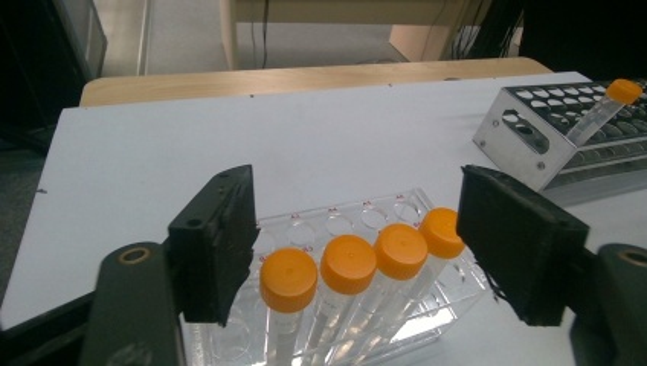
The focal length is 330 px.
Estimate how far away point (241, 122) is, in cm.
37.0
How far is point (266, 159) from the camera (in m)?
0.334
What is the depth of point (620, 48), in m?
1.029
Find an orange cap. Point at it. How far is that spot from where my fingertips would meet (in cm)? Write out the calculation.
Where the fingertips would meet: at (353, 201), depth ~ 11.2 cm
Orange cap: at (289, 270), depth ~ 11.7 cm
Forward = object depth - fingertip depth = 11.7 - 11.2 = 0.5 cm
Right of the fingertips ~ -2.2 cm
Down from the fingertips ~ 2.5 cm
Distance = sqrt(forward**2 + right**2 + down**2) = sqrt(0.5**2 + (-2.2)**2 + 2.5**2) = 3.4 cm
